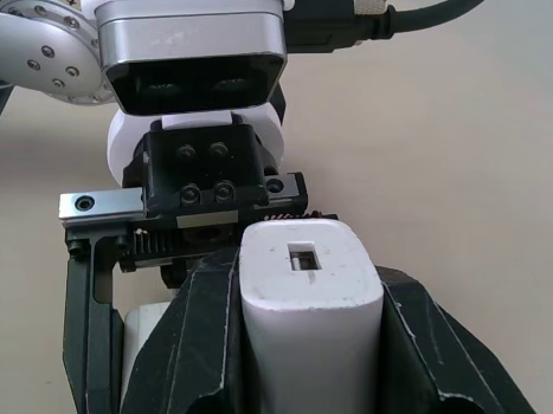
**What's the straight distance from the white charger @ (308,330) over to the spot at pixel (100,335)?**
About 77 millimetres apart.

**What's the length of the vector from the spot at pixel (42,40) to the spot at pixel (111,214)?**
It comes to 99 millimetres.

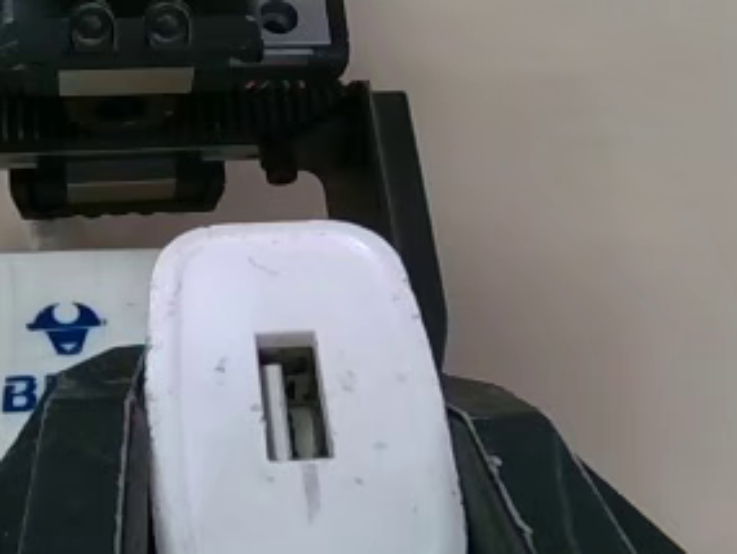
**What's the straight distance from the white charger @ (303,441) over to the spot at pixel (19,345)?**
About 66 millimetres apart.

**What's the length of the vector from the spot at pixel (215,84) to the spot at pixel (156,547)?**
It comes to 87 millimetres.

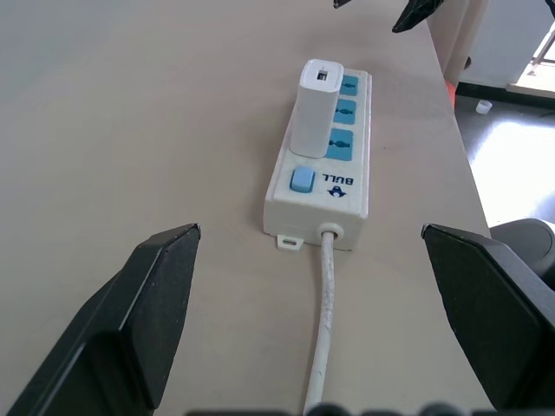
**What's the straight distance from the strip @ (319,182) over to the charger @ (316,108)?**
About 41 millimetres apart.

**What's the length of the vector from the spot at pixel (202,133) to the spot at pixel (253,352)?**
It comes to 180 millimetres.

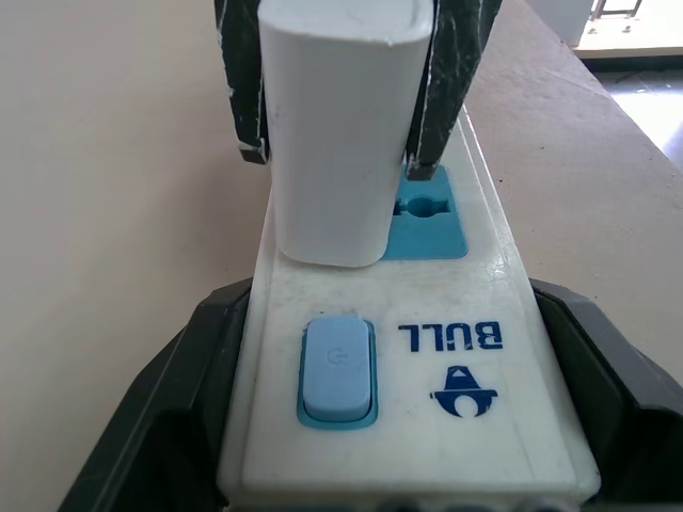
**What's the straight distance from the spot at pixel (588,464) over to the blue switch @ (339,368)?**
About 41 millimetres apart.

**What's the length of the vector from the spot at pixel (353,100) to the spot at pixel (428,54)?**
It comes to 13 millimetres.

